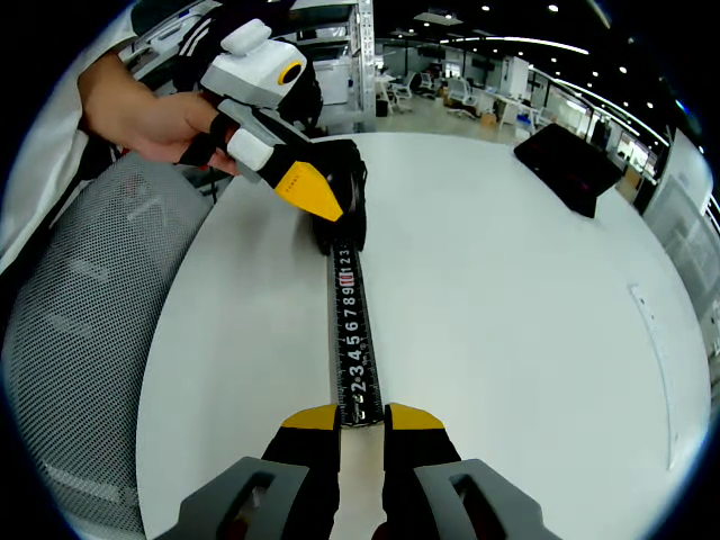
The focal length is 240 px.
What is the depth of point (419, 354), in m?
0.151
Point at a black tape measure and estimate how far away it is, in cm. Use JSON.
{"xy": [358, 387], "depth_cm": 11.9}
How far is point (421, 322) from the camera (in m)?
0.165
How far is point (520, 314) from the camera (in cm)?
16.4
